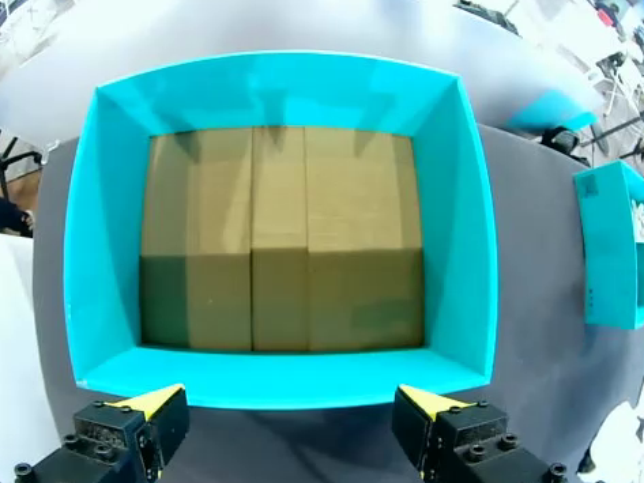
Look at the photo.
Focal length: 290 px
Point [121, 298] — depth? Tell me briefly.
It's roughly 25.9cm from the lens.

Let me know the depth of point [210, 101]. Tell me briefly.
28.5cm or so.

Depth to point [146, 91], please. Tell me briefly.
About 24.0cm from the camera.

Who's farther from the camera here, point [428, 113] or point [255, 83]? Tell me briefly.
That's point [428, 113].

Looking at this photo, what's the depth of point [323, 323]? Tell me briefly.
The depth is 32.3cm.

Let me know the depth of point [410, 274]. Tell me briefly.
I'd estimate 34.4cm.

